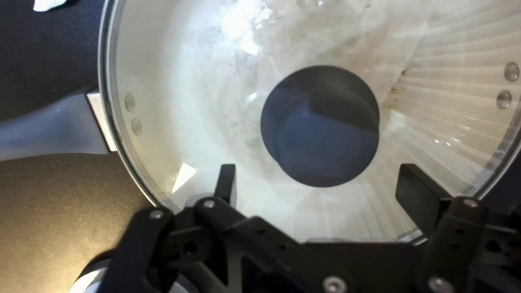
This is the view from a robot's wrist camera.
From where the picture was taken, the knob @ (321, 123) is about 5.6 inches away.
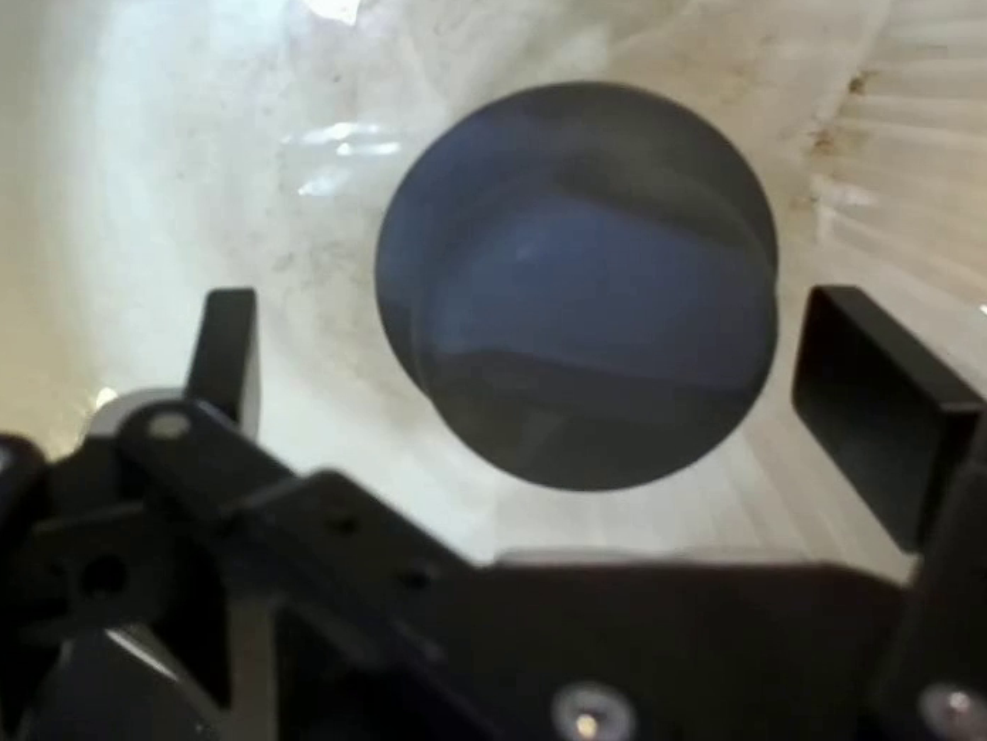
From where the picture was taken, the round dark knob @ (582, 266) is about 5.8 inches away.
